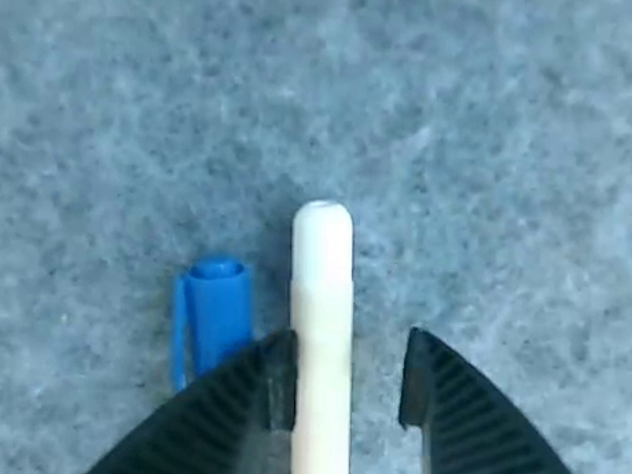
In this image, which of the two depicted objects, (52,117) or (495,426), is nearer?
(495,426)

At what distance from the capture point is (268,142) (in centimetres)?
11.8

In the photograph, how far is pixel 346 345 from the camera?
0.118 meters

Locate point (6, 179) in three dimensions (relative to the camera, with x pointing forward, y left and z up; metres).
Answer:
(0.120, 0.058, 0.011)

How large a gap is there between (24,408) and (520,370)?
104 millimetres

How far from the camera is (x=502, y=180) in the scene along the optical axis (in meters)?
0.119

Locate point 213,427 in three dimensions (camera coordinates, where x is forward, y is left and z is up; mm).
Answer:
(96, 16, -29)

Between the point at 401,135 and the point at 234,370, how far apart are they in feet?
0.174

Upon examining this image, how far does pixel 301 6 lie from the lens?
111 millimetres

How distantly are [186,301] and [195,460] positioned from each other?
0.125 feet

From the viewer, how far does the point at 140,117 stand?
0.382ft

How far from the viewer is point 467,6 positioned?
0.364 ft

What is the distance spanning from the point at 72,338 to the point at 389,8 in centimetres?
8.9

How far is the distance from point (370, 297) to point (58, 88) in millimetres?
71

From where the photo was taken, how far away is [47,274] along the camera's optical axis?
0.125 m

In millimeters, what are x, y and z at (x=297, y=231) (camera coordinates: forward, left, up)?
(115, 3, 1)

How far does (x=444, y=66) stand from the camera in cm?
11.4

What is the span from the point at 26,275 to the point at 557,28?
4.38 inches

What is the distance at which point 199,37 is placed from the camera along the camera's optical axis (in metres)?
0.113

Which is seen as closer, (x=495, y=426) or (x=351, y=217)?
(x=495, y=426)

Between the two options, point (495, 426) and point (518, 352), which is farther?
point (518, 352)
